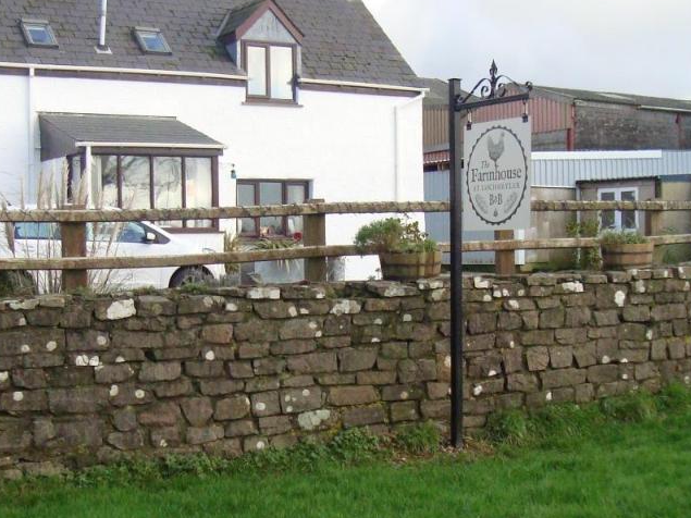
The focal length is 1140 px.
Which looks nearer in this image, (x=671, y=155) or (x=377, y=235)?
(x=377, y=235)

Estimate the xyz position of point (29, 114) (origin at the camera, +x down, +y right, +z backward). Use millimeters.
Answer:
(-3063, -6703, -24044)

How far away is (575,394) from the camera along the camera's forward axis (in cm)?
1010

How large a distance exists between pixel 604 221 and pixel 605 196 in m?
0.90

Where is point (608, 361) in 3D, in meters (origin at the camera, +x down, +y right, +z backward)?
(0.94, 2.38, -10.45)

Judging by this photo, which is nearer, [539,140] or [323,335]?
[323,335]

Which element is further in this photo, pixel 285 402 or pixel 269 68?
pixel 269 68

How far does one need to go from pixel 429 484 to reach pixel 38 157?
18.4 metres

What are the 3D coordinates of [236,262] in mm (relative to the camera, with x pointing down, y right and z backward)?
(30, -845, -8810)

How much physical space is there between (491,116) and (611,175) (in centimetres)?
1010

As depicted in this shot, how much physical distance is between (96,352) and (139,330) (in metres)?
0.34

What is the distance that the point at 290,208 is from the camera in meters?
8.70

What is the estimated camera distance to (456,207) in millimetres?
9005

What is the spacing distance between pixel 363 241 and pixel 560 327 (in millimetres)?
1906

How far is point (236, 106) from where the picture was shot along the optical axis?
26683 mm

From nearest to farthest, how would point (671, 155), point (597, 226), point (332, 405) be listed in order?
point (332, 405) < point (597, 226) < point (671, 155)

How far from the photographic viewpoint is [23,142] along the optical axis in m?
24.0

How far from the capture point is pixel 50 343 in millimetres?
7540

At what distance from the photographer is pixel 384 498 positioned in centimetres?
701

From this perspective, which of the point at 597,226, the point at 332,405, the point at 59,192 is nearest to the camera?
the point at 332,405

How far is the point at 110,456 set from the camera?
7.69 metres

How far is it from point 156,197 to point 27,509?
58.4ft

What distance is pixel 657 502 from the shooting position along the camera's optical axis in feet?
22.1
